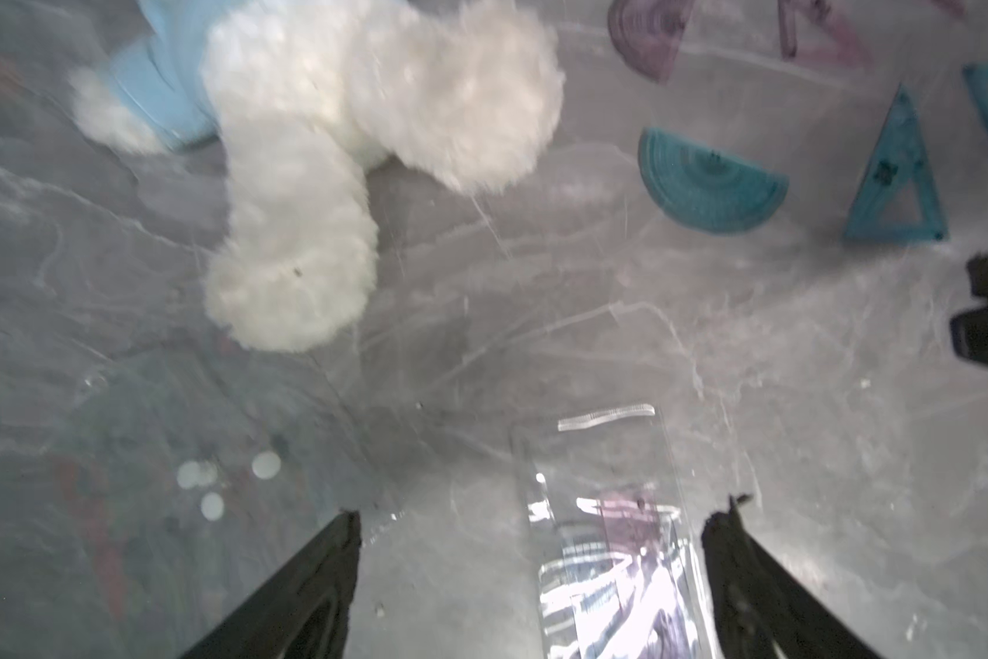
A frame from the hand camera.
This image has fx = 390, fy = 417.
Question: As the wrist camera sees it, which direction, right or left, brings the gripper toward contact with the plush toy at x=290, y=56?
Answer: Left.

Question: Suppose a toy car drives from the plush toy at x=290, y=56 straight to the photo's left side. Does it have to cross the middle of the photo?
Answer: No.

